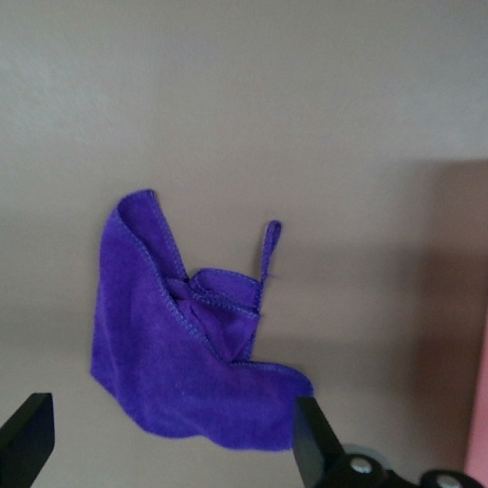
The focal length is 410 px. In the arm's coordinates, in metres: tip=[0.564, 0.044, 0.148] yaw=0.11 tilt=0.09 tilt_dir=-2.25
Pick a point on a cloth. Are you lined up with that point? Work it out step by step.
Cloth: at (174, 333)
Spot straight below the gripper: (200, 303)
Offset right in the image: about -0.017 m
Offset up in the image: about -0.020 m
Image right, in the arm's axes = (cos(yaw), sin(yaw)) = (cos(0.11), sin(0.11)) = (0.994, 0.110)
Image up, in the arm's axes = (-sin(yaw), cos(yaw)) = (-0.110, 0.994)
Move = offset right * image right + offset up * image up = -0.017 * (0.994, 0.110) + (-0.020) * (-0.110, 0.994) = (-0.015, -0.022) m
Goal = tip + move = (0.564, 0.044) + (-0.015, -0.022) = (0.549, 0.022) m
Length of the move = sqrt((-0.015)^2 + (-0.022)^2) = 0.027 m
Lined up (within 0.02 m)? 0.027 >= 0.02, so no
